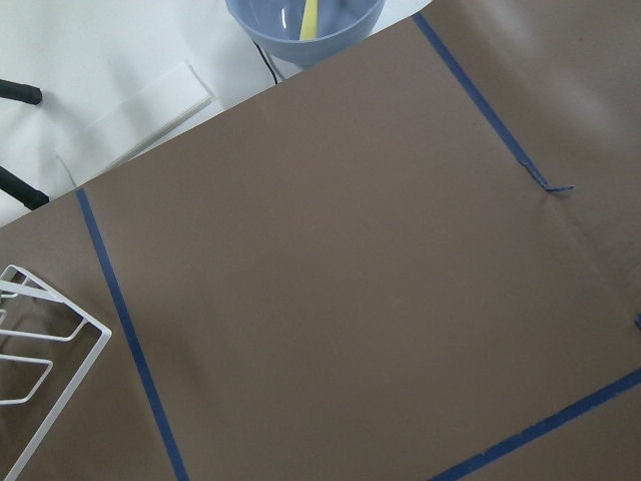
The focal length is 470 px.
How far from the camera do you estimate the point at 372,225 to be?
0.430m

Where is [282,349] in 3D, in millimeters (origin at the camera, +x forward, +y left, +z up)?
(412, 34, -94)

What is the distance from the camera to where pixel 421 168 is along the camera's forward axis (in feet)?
1.435

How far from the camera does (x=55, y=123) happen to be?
61.8 cm

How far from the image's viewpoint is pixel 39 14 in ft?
2.205

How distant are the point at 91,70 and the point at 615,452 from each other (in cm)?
72.2

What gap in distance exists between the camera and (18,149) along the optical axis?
616 mm

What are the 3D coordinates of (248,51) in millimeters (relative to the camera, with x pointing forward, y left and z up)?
(603, 93, 248)

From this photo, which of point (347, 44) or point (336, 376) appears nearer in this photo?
point (336, 376)

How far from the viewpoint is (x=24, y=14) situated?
67.6 centimetres

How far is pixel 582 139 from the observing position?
424 mm

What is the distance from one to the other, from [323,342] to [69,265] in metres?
0.264

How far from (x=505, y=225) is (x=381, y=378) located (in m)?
0.172

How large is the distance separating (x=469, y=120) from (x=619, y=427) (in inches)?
11.33

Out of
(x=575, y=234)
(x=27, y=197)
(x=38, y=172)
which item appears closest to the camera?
(x=575, y=234)

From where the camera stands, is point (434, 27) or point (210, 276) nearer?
point (210, 276)

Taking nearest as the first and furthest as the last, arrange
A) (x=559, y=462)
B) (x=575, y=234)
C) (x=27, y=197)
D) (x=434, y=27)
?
(x=559, y=462), (x=575, y=234), (x=434, y=27), (x=27, y=197)

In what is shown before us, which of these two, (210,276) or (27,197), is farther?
(27,197)

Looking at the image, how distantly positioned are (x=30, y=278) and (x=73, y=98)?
0.943 feet

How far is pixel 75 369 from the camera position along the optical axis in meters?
0.432

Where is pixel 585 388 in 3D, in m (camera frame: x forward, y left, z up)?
(0.371, -0.211, -0.116)

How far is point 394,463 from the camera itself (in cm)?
37.6

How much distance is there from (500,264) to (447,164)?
103mm
